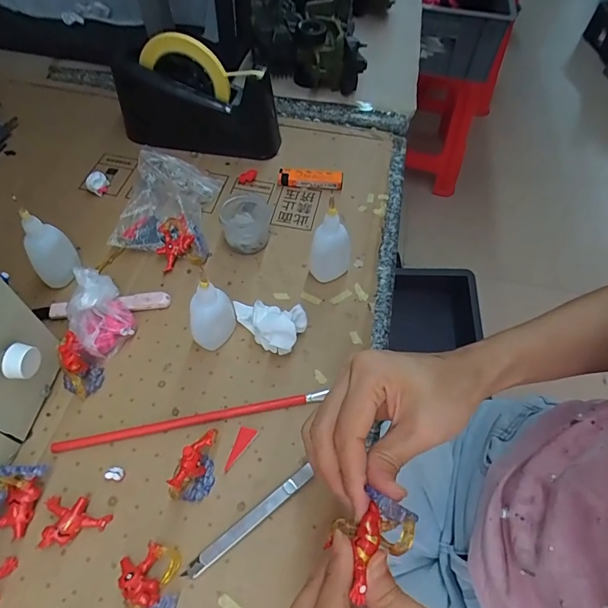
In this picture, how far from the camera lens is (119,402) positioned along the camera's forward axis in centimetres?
37.9

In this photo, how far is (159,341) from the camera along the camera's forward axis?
41.5 cm

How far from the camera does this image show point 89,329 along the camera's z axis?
386mm

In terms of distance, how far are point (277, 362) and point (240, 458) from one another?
9.2 cm

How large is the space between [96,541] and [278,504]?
138 millimetres

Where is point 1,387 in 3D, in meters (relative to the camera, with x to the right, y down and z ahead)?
(-0.230, 0.064, 0.323)

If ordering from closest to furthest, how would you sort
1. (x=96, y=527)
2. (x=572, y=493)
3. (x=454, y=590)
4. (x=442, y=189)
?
(x=572, y=493) < (x=96, y=527) < (x=454, y=590) < (x=442, y=189)

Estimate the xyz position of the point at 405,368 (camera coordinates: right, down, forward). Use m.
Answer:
(0.058, 0.037, 0.244)

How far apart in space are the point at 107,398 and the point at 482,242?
1559mm

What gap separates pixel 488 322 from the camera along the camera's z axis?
5.258 feet

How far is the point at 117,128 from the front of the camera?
59.8 centimetres

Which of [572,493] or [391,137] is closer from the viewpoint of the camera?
[572,493]

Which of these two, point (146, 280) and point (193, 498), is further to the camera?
point (146, 280)

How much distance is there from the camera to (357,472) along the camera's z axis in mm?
228

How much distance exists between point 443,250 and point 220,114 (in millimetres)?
1262

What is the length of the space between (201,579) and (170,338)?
0.207m

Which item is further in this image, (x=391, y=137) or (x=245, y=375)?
(x=391, y=137)

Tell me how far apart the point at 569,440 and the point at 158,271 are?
42.3 cm

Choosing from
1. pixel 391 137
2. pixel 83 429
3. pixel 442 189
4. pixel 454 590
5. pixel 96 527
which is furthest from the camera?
pixel 442 189

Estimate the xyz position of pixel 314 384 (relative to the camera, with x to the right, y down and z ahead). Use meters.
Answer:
(0.010, 0.074, 0.391)

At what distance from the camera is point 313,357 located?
1.327 ft

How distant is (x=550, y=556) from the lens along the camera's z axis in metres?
0.293

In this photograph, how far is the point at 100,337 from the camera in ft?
1.274
